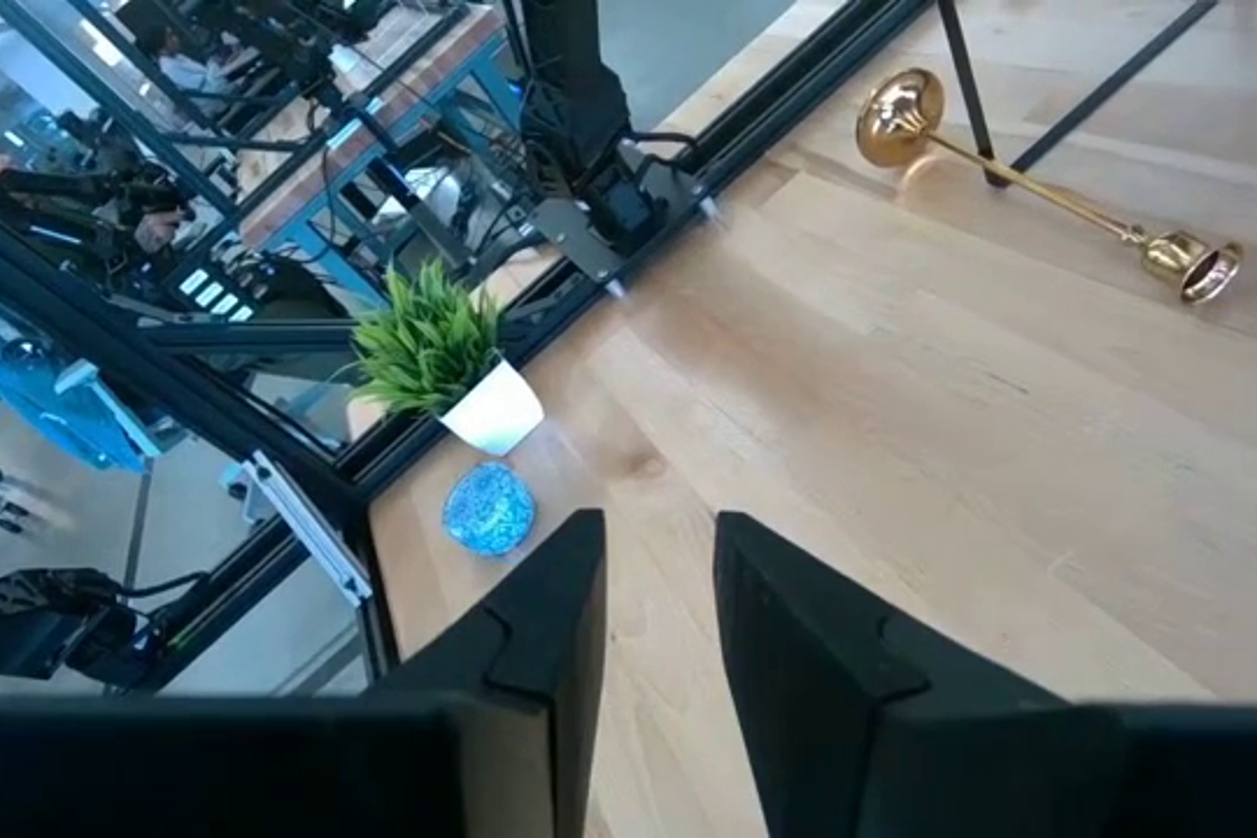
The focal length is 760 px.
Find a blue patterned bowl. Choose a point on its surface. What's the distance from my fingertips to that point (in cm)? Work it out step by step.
Where the fingertips would meet: pixel (670, 541), depth ~ 10.9 cm
Blue patterned bowl: pixel (489, 503), depth ~ 51.7 cm
Forward = object depth - fingertip depth = 51.7 - 10.9 = 40.8 cm
Right of the fingertips ~ -8.4 cm
Down from the fingertips ~ 4.4 cm
Straight-line distance = sqrt(forward**2 + right**2 + down**2) = sqrt(40.8**2 + (-8.4)**2 + 4.4**2) = 41.9 cm
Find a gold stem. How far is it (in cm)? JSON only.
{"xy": [1078, 208], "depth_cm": 42.6}
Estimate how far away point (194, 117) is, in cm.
223.0
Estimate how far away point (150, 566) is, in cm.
296.5
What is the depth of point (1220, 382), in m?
0.33
